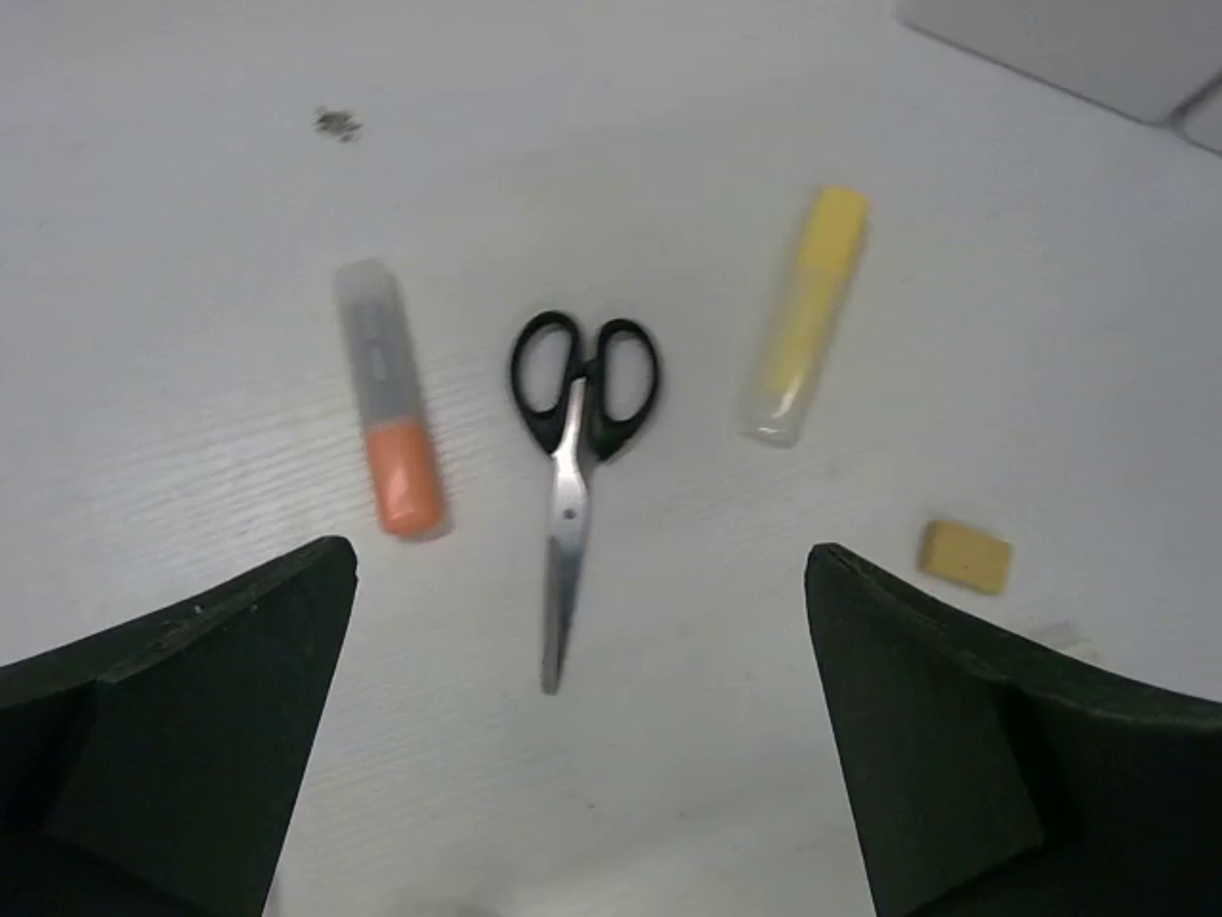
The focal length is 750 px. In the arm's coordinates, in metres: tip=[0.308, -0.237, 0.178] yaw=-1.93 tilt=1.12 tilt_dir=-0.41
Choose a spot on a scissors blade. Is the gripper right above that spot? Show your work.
Scissors blade: pixel (569, 495)
Where the gripper would land: (554, 603)
Error right in the image ≈ 0.006 m
Error up in the image ≈ 0.044 m
Image right, in the arm's axes = (cos(yaw), sin(yaw)) = (cos(-1.93), sin(-1.93)) = (-0.352, -0.936)
Image up, in the arm's axes = (-sin(yaw), cos(yaw)) = (0.936, -0.352)
Move = error right · image right + error up · image up = 0.006 · (-0.352, -0.936) + 0.044 · (0.936, -0.352) = (0.039, -0.021) m
Target = tip + move = (0.308, -0.237) + (0.039, -0.021) = (0.347, -0.258) m
Distance to move = √(0.039² + (-0.021)²) = 0.044 m
Lined up (within 0.02 m)? 0.044 ≥ 0.02, so no
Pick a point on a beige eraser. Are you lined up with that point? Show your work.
Beige eraser: pixel (961, 554)
Where the gripper would land: (554, 603)
Error right in the image ≈ 0.166 m
Error up in the image ≈ 0.020 m
Image right, in the arm's axes = (cos(yaw), sin(yaw)) = (cos(-1.93), sin(-1.93)) = (-0.352, -0.936)
Image up, in the arm's axes = (-sin(yaw), cos(yaw)) = (0.936, -0.352)
Move = error right · image right + error up · image up = 0.166 · (-0.352, -0.936) + 0.020 · (0.936, -0.352) = (-0.040, -0.162) m
Target = tip + move = (0.308, -0.237) + (-0.040, -0.162) = (0.268, -0.399) m
Distance to move = √((-0.040)² + (-0.162)²) = 0.167 m
Lined up (within 0.02 m)? 0.167 ≥ 0.02, so no
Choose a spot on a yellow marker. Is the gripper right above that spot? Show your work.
Yellow marker: pixel (791, 354)
Where the gripper would land: (554, 603)
Error right in the image ≈ 0.098 m
Error up in the image ≈ 0.104 m
Image right, in the arm's axes = (cos(yaw), sin(yaw)) = (cos(-1.93), sin(-1.93)) = (-0.352, -0.936)
Image up, in the arm's axes = (-sin(yaw), cos(yaw)) = (0.936, -0.352)
Move = error right · image right + error up · image up = 0.098 · (-0.352, -0.936) + 0.104 · (0.936, -0.352) = (0.063, -0.128) m
Target = tip + move = (0.308, -0.237) + (0.063, -0.128) = (0.371, -0.365) m
Distance to move = √(0.063² + (-0.128)²) = 0.143 m
Lined up (within 0.02 m)? 0.143 ≥ 0.02, so no
